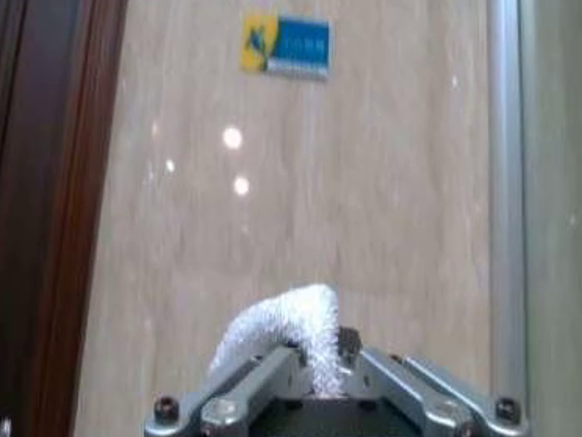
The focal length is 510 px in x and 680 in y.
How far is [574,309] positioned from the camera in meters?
0.592

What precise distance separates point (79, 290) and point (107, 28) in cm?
25.2

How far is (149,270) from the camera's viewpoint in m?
0.612

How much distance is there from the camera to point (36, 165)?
718mm

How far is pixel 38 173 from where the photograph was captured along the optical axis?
2.352ft

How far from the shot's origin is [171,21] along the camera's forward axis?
66.5 cm

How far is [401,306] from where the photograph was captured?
62.9cm

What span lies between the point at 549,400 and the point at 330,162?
323 millimetres

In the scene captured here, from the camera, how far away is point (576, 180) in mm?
621

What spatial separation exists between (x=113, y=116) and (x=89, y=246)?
128 mm

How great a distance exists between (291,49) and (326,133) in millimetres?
100

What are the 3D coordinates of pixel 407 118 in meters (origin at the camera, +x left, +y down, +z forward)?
(-0.153, -0.099, 0.657)

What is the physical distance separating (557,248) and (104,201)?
55.1 centimetres

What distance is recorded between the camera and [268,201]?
2.065ft

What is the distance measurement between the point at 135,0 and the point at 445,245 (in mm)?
471

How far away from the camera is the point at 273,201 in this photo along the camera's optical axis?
0.630m

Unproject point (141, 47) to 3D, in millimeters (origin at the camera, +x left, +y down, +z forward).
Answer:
(195, -168, 657)

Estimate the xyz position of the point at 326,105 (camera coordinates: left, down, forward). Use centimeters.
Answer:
(-4.7, -11.1, 65.7)
